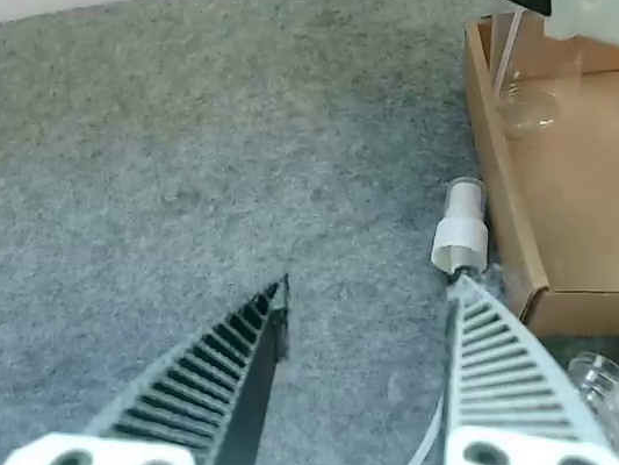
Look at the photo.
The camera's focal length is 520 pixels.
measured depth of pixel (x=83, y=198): 11.4 inches.
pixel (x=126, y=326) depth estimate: 9.5 inches.
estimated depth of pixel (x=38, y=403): 9.0 inches.
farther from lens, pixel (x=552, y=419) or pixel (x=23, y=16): Pixel (x=23, y=16).
